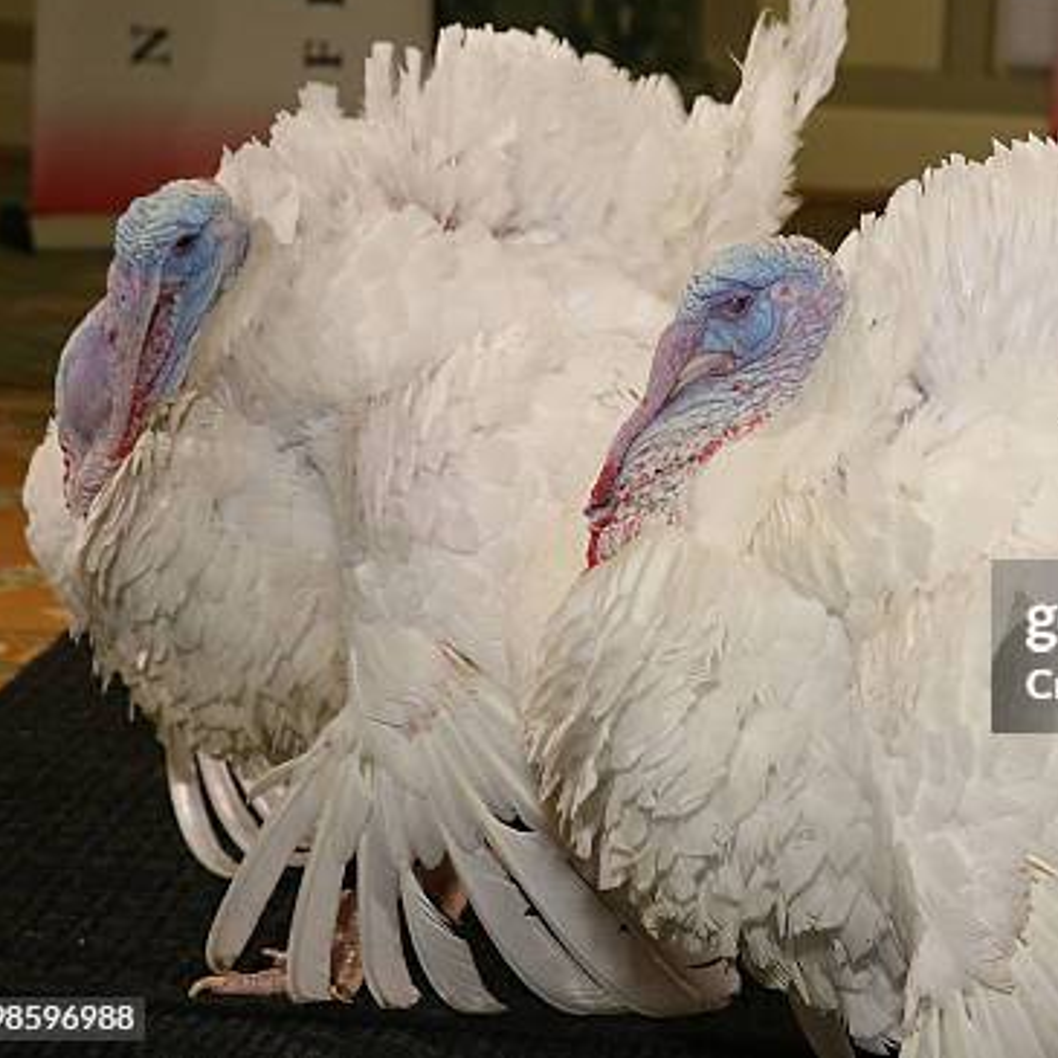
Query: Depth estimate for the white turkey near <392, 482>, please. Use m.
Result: 3.228 m
